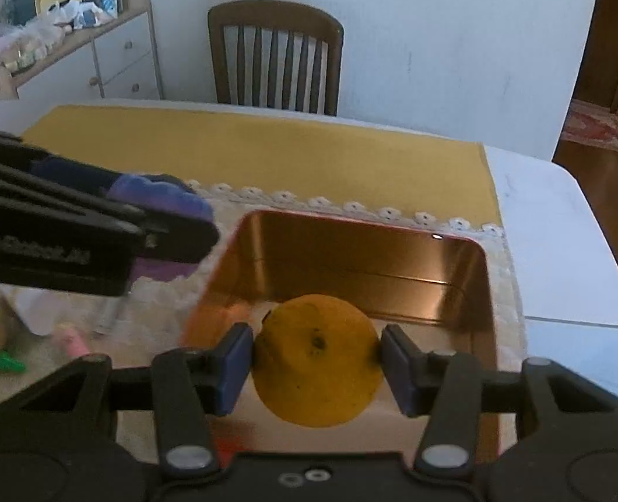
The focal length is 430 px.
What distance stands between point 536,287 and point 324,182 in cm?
23.5

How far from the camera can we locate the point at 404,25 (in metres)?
1.030

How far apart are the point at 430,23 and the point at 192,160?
2.820ft

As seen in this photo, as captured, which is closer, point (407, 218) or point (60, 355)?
point (60, 355)

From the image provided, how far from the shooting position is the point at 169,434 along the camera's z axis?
64mm

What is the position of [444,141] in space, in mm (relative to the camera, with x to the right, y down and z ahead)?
(170, -137, 514)

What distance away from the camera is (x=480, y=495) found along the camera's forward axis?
49 millimetres

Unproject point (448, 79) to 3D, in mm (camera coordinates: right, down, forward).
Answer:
(390, -479, 1106)

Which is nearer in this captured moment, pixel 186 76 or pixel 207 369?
pixel 207 369

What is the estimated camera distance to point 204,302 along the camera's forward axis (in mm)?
259

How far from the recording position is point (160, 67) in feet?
4.058

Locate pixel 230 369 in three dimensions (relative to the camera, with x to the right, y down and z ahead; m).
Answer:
(-0.020, 0.030, 0.105)

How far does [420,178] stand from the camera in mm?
455

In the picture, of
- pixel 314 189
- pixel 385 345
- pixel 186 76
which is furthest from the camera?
pixel 186 76

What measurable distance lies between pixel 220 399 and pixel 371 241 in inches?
9.29

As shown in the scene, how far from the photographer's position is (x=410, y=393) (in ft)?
0.323

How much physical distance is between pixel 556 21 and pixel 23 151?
123.1cm

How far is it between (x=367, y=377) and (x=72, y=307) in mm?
292

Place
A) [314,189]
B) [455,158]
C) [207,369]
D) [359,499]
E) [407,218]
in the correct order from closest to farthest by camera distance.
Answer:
[359,499], [207,369], [407,218], [314,189], [455,158]

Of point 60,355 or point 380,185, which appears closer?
point 60,355

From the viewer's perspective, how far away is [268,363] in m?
0.131

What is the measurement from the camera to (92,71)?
918 millimetres

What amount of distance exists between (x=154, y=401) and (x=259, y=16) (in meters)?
1.153
